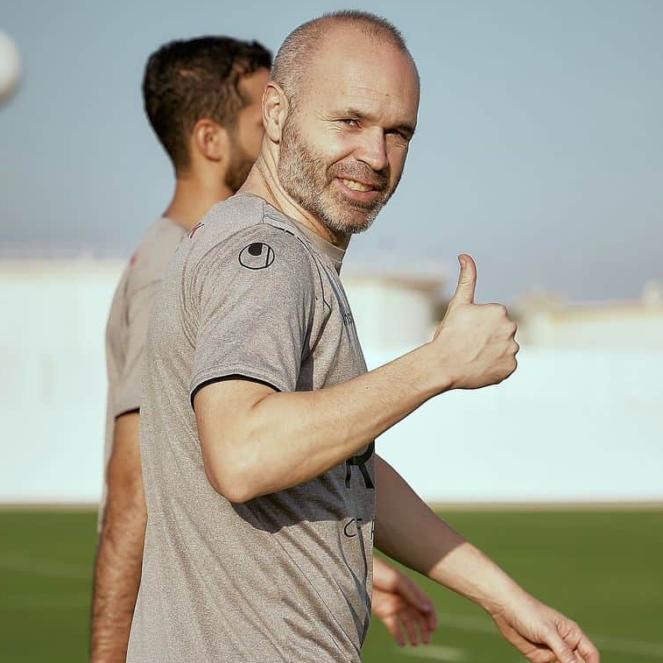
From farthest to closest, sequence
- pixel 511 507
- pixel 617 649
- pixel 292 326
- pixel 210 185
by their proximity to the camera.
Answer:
pixel 511 507 > pixel 617 649 > pixel 210 185 > pixel 292 326

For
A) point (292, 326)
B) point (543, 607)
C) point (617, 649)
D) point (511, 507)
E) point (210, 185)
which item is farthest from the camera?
point (511, 507)

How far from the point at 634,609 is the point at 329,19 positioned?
9625 millimetres

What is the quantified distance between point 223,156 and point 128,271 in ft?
1.41

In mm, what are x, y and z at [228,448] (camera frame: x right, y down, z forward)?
(-155, 177, 2389)

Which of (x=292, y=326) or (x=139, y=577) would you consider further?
(x=139, y=577)

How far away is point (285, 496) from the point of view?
2.61 m

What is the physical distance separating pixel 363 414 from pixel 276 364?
153 mm

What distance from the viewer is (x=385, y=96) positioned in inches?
110

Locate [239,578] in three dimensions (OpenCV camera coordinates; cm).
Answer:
(-15, 40, 260)

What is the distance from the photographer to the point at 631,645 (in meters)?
10.1

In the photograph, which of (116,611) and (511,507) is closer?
(116,611)

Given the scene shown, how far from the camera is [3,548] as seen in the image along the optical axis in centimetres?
1617

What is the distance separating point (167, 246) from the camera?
3.90 metres

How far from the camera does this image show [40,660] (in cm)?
964

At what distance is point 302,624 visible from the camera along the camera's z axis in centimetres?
260

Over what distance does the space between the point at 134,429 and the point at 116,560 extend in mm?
307

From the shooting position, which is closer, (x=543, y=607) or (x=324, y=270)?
(x=324, y=270)

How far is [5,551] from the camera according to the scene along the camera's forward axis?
15.9 m

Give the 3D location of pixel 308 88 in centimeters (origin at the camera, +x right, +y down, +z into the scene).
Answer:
(-4, -43, 280)

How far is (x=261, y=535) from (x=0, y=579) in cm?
1156

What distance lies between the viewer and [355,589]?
270 centimetres

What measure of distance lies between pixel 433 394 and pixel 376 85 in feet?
1.99
